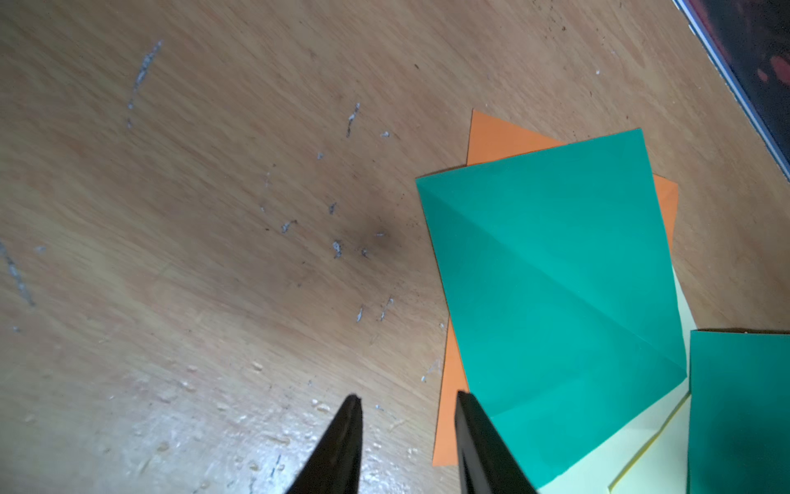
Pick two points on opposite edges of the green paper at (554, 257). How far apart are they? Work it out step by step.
Physical size ≈ 19.4 cm
Opposite edges: (528, 154), (602, 442)
Apparent size = √((602 - 528)² + (442 - 154)²) = 297 px
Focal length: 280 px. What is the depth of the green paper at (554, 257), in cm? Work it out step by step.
Depth = focal length × physical size / apparent size = 280 × 19.4 / 297 = 18.3 cm
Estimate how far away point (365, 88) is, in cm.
14.5
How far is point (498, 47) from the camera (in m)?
0.17
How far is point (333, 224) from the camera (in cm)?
13.8
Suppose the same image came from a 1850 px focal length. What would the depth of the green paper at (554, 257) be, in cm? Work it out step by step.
Depth = focal length × physical size / apparent size = 1850 × 19.4 / 297 = 120.8 cm
